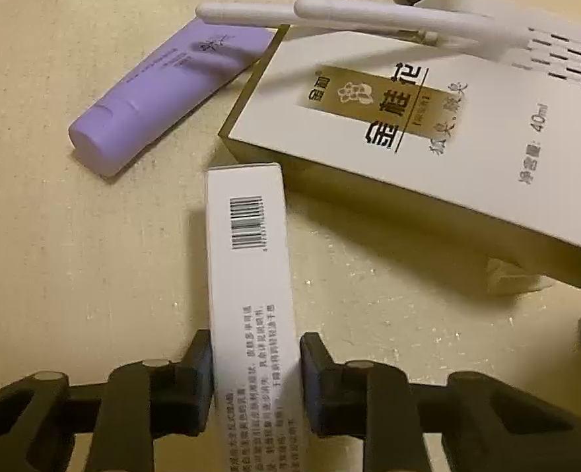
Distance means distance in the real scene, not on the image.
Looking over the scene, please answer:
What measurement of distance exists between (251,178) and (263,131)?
24 mm

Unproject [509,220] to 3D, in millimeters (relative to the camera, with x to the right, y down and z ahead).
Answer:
(66, -4, 138)

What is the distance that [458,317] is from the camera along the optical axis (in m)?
0.19

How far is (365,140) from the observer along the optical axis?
0.16 metres

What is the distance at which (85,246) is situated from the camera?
19.3cm

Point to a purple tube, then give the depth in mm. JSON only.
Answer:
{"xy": [167, 94], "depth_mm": 201}

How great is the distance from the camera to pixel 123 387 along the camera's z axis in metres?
0.09

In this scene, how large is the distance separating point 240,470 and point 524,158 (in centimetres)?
12.6

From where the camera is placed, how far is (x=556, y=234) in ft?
0.43

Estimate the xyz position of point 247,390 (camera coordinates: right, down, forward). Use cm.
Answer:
(-1.2, 4.4, 13.4)

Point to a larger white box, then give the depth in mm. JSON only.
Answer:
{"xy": [424, 160], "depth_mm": 151}

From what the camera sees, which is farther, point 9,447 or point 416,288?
point 416,288

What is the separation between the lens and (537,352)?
0.598 ft

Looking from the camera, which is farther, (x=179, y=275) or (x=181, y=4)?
(x=181, y=4)

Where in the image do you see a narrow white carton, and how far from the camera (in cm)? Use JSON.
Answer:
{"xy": [249, 279], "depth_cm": 14.5}

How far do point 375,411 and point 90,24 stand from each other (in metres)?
0.25

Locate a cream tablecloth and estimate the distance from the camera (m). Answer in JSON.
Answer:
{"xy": [8, 213], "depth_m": 0.197}

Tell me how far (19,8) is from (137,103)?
0.14 meters

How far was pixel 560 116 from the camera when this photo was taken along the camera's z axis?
0.466 ft

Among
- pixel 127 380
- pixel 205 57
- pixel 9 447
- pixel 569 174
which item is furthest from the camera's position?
pixel 205 57

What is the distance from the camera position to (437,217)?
15.7 centimetres
